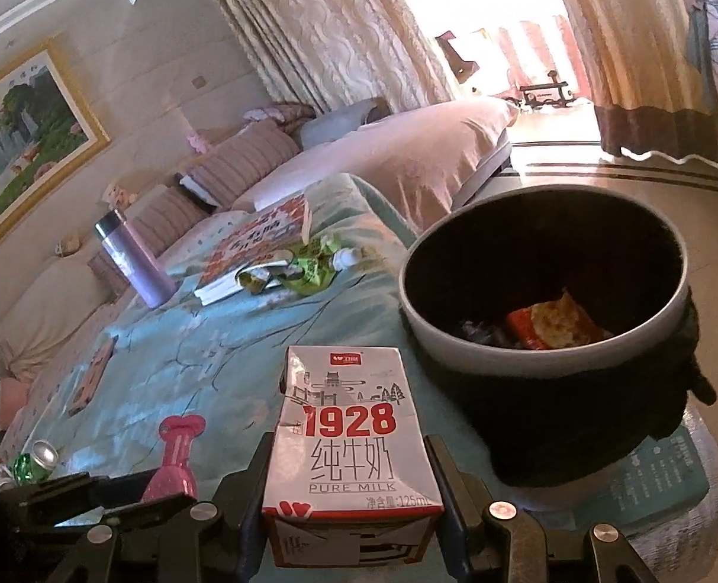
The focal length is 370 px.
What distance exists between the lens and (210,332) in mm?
394

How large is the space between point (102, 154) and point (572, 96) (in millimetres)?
3533

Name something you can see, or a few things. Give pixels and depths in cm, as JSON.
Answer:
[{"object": "milk carton", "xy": [351, 456], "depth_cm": 9.4}]

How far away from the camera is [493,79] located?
9.057ft

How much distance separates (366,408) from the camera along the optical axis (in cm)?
11.3

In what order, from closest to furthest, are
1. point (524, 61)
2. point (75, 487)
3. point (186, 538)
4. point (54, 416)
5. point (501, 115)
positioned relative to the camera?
point (186, 538)
point (75, 487)
point (54, 416)
point (501, 115)
point (524, 61)

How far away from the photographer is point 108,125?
5.956 feet

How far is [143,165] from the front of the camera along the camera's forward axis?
79.85 inches

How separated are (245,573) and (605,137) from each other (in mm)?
1949

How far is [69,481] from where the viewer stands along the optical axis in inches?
6.01

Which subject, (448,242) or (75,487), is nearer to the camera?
(75,487)

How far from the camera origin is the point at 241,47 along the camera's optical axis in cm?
236.4

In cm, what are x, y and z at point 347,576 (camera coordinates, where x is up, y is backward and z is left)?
(-12.2, -12.2, 0.4)

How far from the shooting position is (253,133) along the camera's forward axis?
217.1 cm

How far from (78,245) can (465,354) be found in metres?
2.332

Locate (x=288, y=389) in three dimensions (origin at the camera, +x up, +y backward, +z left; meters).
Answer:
(-0.034, -0.121, 0.024)

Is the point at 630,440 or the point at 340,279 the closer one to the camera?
the point at 630,440

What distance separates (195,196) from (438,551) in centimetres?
232.8
